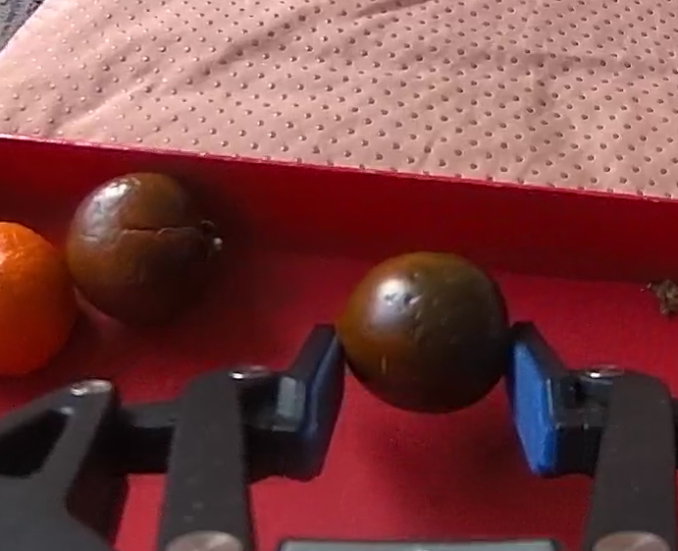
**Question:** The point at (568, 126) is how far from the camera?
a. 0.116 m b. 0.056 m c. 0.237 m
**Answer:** c

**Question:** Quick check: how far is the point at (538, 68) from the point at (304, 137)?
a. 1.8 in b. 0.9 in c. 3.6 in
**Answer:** c

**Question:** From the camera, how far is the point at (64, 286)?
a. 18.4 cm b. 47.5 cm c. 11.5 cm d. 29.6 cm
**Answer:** a

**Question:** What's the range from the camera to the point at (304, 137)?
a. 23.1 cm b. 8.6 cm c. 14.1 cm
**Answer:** a

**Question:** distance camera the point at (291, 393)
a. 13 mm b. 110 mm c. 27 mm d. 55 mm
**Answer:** b

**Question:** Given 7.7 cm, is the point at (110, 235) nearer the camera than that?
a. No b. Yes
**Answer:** a

